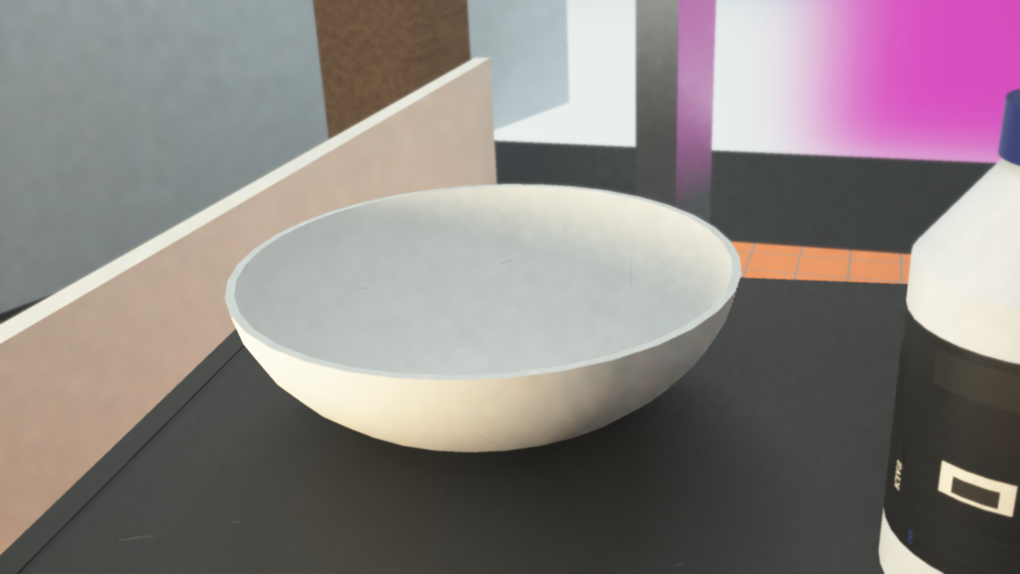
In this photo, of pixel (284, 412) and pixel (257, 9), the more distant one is pixel (257, 9).
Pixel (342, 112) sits 281.3 cm from the camera.
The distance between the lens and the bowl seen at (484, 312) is 43.7 cm.
